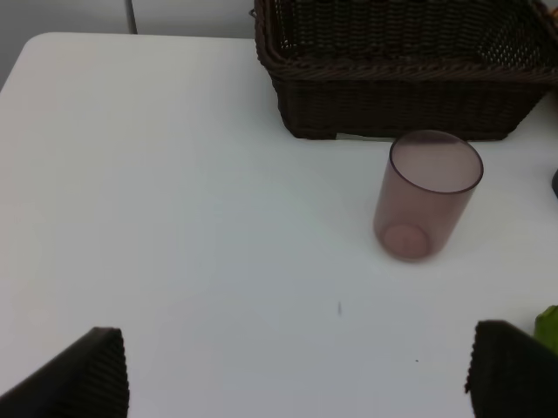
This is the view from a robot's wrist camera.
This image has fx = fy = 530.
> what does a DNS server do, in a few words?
Translates domain names to IP addresses
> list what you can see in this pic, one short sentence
A white table with a dark woven basket, a mauve cup, a partly visible green object, a dark object at the right edge, and two black gripper fingers.
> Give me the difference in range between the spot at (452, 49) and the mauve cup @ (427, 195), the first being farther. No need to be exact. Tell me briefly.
Roughly 26 cm.
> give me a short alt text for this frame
Gripper view of a white tabletop
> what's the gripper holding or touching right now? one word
Nothing
